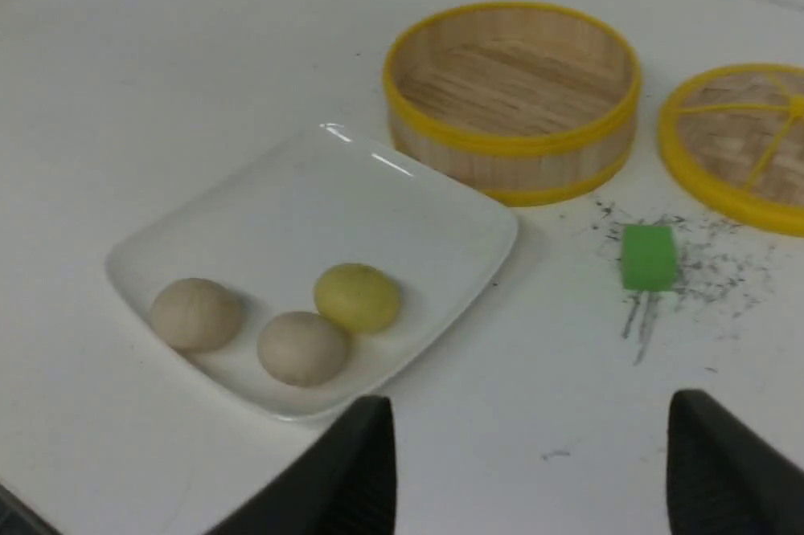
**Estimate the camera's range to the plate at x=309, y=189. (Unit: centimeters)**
59.9cm

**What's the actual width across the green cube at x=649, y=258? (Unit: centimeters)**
4.0cm

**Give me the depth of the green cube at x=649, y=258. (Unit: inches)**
19.7in

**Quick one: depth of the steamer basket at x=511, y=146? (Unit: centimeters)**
55.0cm

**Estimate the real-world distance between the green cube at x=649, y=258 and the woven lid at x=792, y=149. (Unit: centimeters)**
17.8cm

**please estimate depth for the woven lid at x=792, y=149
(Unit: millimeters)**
584mm

